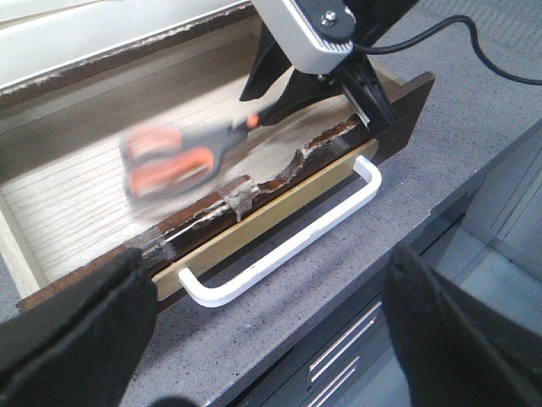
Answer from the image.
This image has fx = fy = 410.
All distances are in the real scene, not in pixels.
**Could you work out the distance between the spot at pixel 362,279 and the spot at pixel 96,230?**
Looks like 26.8 cm.

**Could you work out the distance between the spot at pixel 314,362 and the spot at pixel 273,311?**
Looks like 19.6 cm.

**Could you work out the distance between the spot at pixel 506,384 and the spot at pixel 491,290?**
Looks like 140.5 cm.

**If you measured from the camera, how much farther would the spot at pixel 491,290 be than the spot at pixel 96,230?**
Approximately 97.3 cm.

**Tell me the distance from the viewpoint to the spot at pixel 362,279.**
Approximately 43.8 cm.

